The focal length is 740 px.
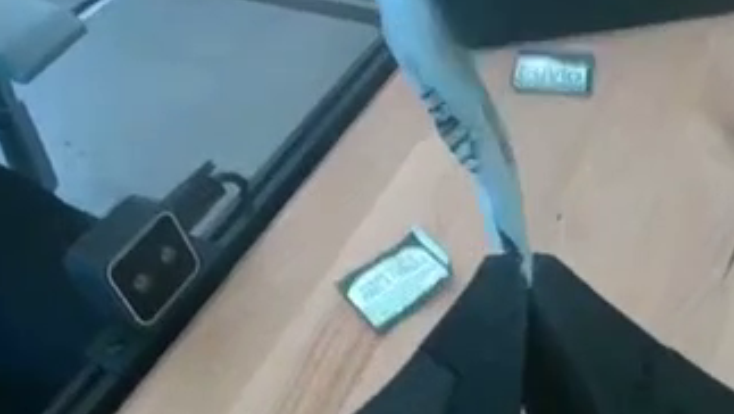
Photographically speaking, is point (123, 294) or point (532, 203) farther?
point (532, 203)

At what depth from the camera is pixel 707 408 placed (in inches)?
2.40

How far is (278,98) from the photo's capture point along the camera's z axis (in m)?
1.788

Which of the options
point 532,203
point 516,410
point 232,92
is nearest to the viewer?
point 516,410

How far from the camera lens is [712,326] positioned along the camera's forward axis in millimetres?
318

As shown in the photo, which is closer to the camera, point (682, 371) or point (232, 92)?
point (682, 371)

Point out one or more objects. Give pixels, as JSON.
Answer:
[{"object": "thin sachet", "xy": [453, 139]}]

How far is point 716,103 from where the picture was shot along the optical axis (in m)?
0.417

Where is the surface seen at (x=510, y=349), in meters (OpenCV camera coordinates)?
(0.015, 0.015, 0.075)

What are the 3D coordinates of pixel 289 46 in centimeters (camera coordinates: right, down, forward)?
(-19.5, -41.7, 193.4)

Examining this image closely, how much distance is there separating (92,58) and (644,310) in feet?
6.471

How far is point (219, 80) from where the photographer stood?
187.9cm

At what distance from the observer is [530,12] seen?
0.287 ft

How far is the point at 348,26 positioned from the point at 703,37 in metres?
1.563

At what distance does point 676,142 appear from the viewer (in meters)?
0.401

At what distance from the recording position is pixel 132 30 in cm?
211.0

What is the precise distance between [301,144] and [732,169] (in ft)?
0.814
